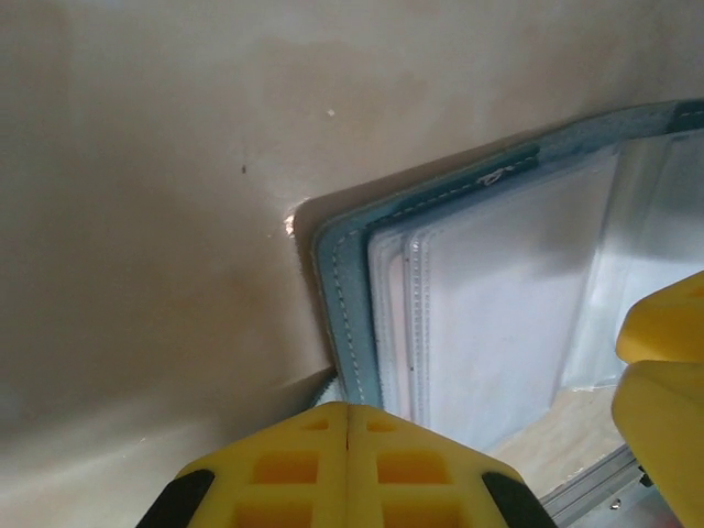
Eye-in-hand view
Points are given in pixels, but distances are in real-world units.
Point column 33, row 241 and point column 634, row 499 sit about 43.7 cm from each other.
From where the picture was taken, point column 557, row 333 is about 13.5 cm away.
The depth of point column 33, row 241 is 6.2 cm.
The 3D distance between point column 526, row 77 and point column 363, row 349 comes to 6.9 cm.
